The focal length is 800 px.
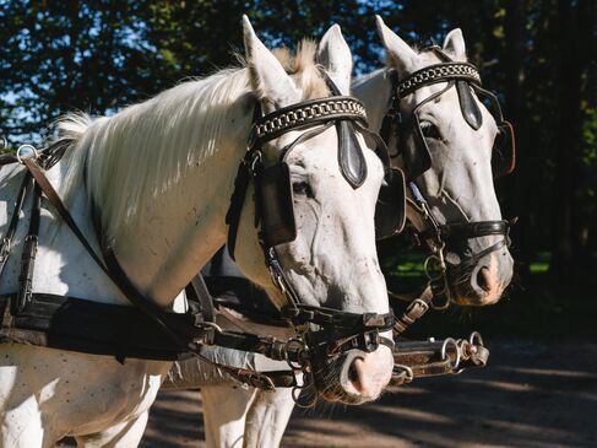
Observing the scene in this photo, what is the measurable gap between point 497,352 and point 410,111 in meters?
6.63

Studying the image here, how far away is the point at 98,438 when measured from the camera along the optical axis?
106 inches

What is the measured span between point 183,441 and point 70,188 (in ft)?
12.8

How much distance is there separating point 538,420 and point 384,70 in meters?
3.89

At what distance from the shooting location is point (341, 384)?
1976 mm

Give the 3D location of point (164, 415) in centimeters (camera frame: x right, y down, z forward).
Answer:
(-113, 162, 681)

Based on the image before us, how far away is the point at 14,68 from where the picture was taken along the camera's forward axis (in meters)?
9.81

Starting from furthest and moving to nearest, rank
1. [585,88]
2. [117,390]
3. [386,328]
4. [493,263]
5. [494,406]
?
[585,88] > [494,406] > [493,263] > [117,390] > [386,328]

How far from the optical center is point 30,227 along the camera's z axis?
7.88 ft

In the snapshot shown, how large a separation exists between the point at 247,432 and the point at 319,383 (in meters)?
1.65

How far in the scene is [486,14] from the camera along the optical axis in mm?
13007

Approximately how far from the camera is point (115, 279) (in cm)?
240

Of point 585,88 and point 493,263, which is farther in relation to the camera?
point 585,88

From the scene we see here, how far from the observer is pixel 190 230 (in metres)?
2.33

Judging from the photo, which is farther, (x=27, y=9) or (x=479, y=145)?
(x=27, y=9)

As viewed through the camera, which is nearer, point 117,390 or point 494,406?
point 117,390

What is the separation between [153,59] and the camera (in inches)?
416

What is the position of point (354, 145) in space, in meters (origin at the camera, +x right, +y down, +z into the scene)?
(0.15, -0.21, 2.11)

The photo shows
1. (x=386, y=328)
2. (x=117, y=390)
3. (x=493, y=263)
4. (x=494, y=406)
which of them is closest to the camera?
(x=386, y=328)

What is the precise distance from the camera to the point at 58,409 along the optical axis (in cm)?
228

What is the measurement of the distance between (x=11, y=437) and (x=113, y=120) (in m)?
1.01

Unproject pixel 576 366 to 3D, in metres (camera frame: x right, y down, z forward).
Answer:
(2.94, 1.50, 8.51)

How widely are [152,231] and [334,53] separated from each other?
0.77 metres
